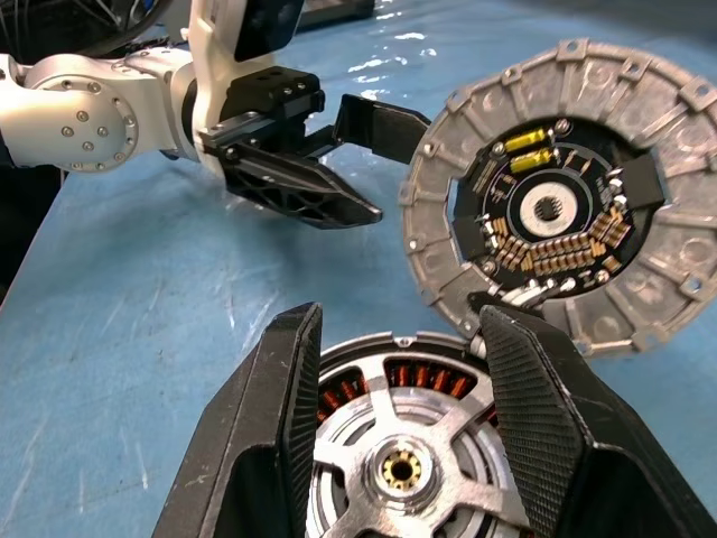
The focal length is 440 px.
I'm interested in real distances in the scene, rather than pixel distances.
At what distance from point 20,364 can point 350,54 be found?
0.467 metres

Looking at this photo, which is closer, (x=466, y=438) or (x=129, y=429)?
(x=466, y=438)

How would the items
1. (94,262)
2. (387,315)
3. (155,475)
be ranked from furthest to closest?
(94,262) → (387,315) → (155,475)

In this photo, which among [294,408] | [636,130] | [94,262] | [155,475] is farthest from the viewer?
[94,262]

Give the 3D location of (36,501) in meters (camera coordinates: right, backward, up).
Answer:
(-0.116, -0.160, -0.084)

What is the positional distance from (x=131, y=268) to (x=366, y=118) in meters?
0.161

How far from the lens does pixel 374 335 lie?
0.150 metres

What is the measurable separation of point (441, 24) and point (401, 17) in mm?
87

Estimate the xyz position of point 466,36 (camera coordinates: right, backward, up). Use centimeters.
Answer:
(13.2, -52.0, 27.9)

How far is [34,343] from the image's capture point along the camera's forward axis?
8.76 inches

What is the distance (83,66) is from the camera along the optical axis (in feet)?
0.771

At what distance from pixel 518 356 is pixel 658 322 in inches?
2.18

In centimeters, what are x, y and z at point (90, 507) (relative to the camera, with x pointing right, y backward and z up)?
(-9.4, -15.5, -8.3)

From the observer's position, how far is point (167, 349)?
20.6cm

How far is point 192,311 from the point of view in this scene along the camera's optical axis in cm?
22.4

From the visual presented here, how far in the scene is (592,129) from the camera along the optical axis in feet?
0.399

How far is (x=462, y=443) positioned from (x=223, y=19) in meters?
0.190

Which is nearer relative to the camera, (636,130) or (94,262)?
(636,130)

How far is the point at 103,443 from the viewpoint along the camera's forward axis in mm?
174

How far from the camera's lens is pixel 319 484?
0.127 metres

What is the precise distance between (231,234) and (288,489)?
22.3 centimetres

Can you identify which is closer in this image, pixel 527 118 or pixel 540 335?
pixel 540 335

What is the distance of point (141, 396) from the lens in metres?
0.188
